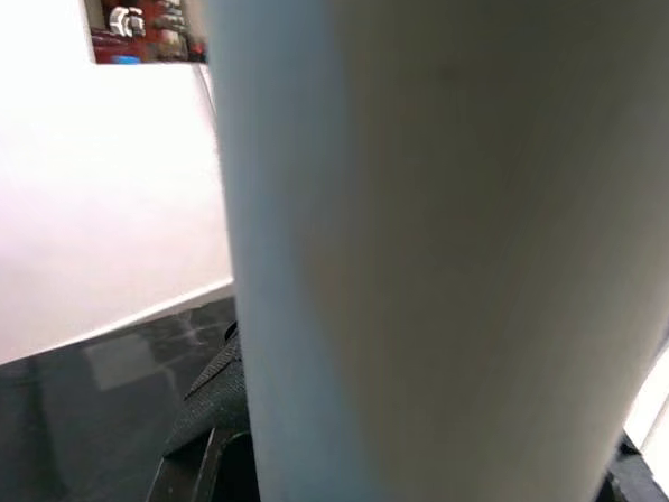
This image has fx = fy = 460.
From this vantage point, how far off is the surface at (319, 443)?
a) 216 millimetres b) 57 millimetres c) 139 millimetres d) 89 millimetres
b)
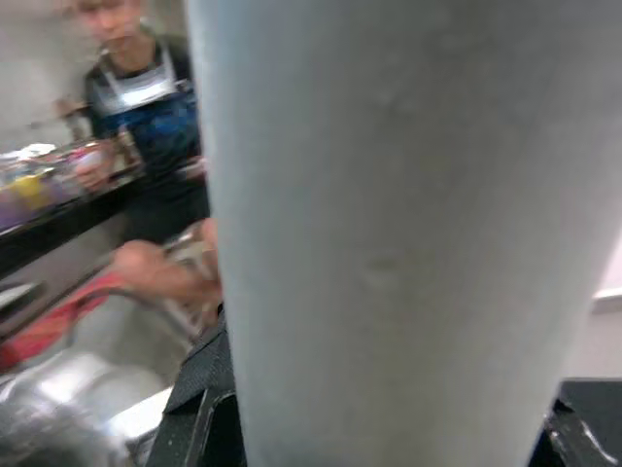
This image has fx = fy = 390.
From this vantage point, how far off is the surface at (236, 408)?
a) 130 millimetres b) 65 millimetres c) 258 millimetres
b)
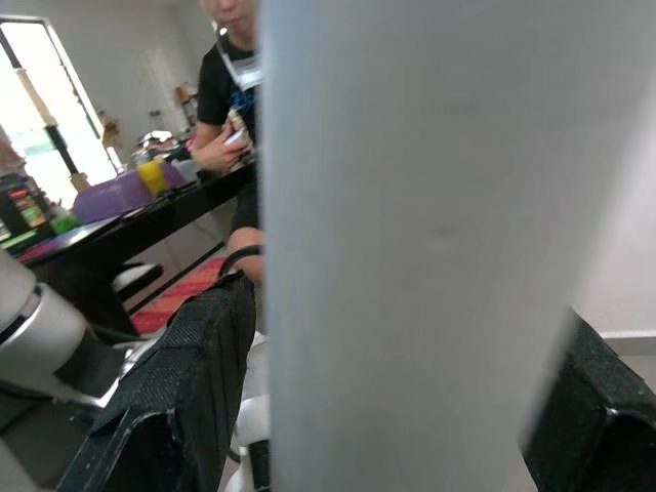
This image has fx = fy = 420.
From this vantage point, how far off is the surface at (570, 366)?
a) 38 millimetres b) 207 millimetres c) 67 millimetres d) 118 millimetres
c)
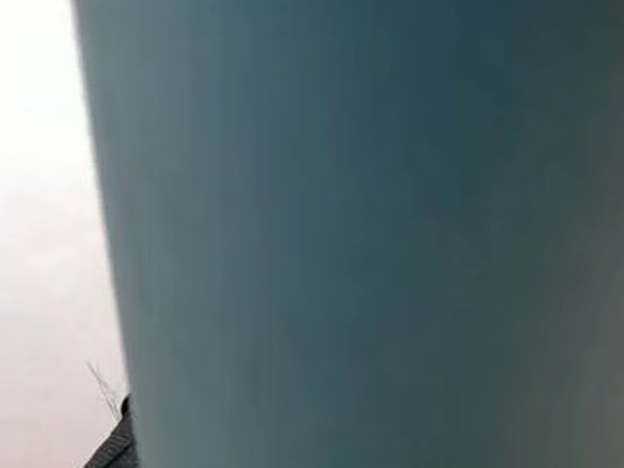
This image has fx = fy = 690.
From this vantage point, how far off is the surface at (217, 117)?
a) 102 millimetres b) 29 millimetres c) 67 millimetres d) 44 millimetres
d)
